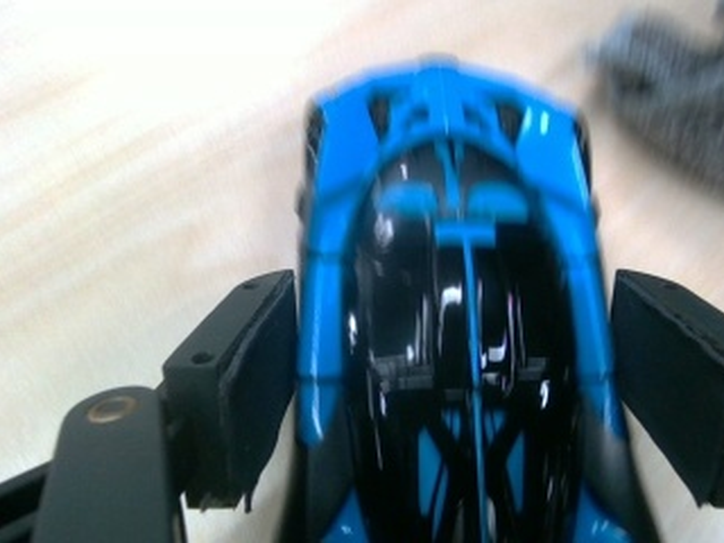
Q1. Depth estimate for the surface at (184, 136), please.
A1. Around 0.145 m.

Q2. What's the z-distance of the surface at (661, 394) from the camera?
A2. About 0.070 m.

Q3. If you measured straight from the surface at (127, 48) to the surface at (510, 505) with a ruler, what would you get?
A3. About 0.164 m.

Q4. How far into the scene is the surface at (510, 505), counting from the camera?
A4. Estimated at 0.072 m.

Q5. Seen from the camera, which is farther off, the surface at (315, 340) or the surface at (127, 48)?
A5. The more distant is the surface at (127, 48).

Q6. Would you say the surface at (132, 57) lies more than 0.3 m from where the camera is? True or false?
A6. false

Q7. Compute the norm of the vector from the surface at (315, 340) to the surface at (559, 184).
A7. Straight line: 0.052 m.

